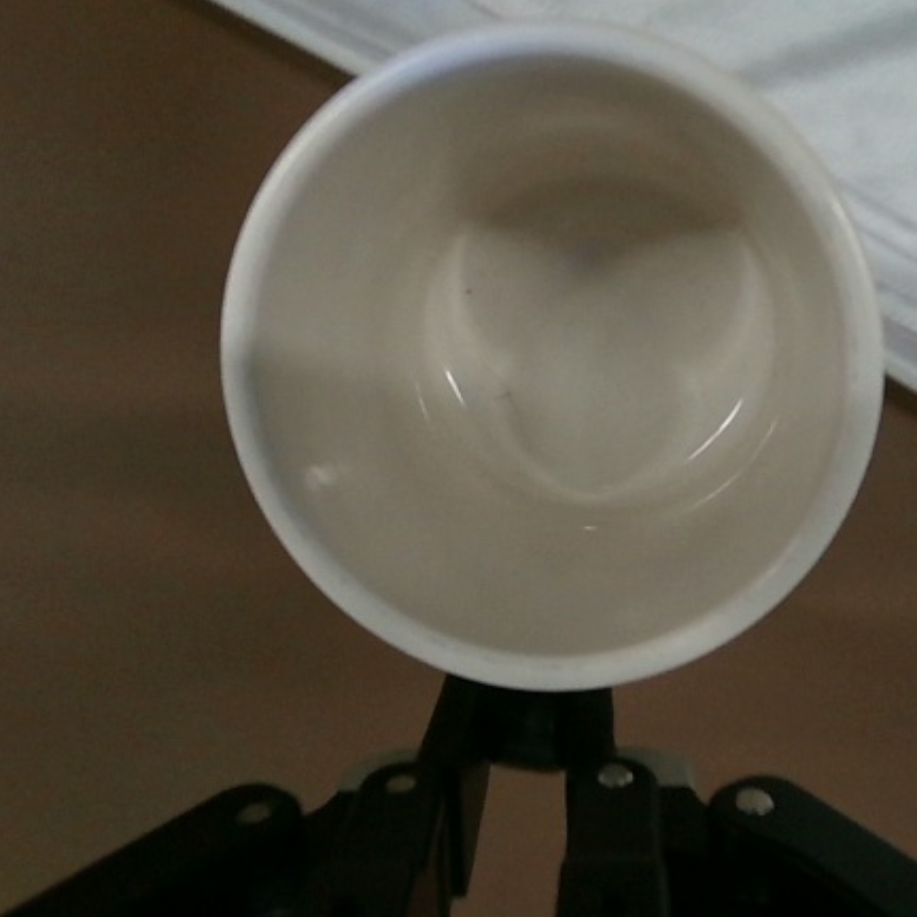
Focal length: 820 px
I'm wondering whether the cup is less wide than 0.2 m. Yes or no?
yes
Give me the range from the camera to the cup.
approximately 0.202 m
